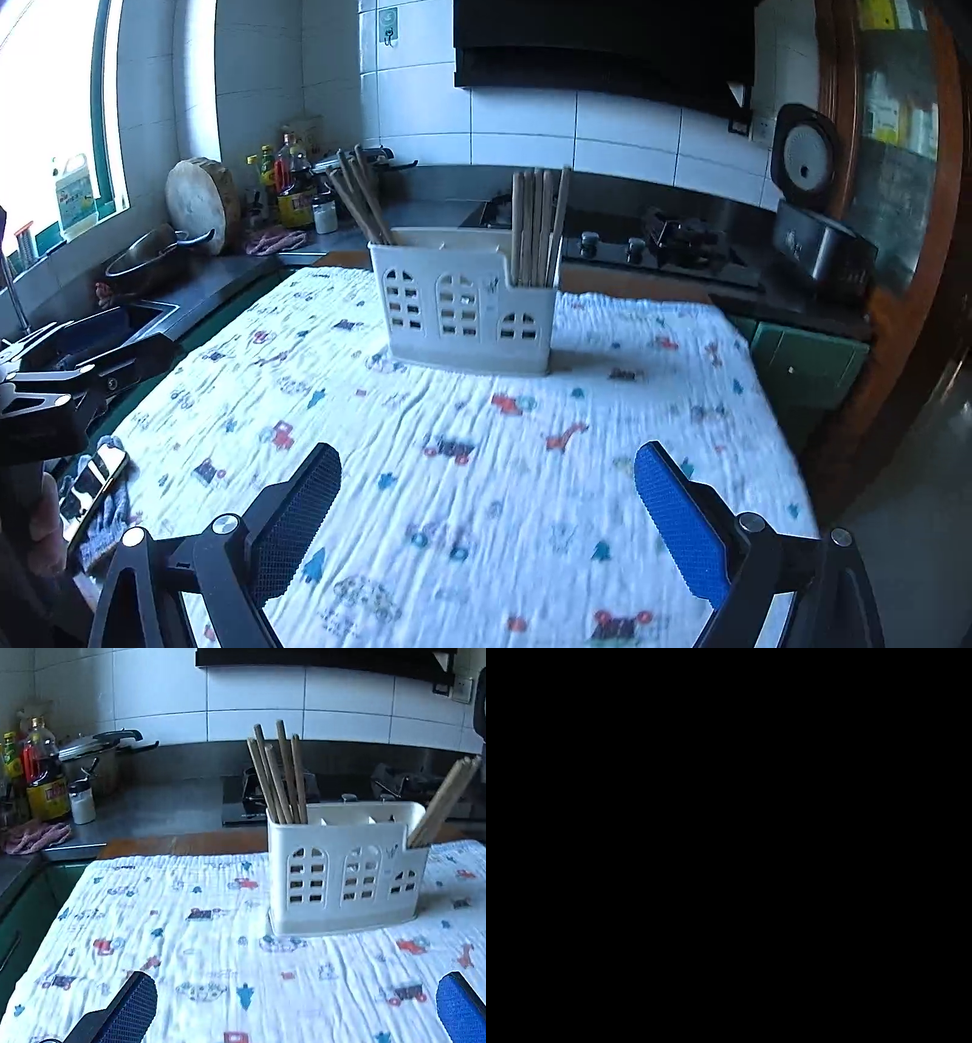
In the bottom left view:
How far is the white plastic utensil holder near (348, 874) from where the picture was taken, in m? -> Its depth is about 0.370 metres.
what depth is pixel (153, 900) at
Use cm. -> It's about 49.4 centimetres away.
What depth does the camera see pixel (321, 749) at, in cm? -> 116.4 centimetres or so.
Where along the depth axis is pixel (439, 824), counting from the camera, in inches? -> About 13.3 inches from the camera.
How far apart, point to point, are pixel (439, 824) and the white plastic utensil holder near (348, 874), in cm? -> roughly 11.8 centimetres
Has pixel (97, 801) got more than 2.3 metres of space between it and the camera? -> no
